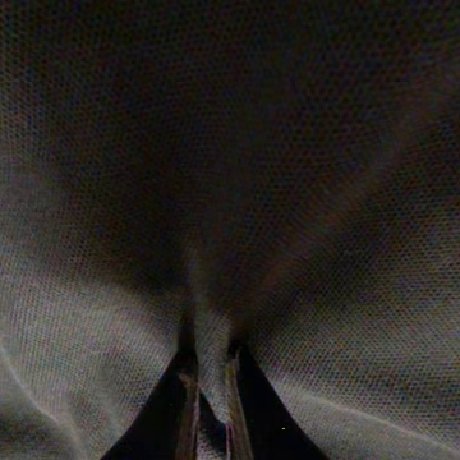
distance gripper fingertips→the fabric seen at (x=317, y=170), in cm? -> Estimated at 5.4 centimetres.
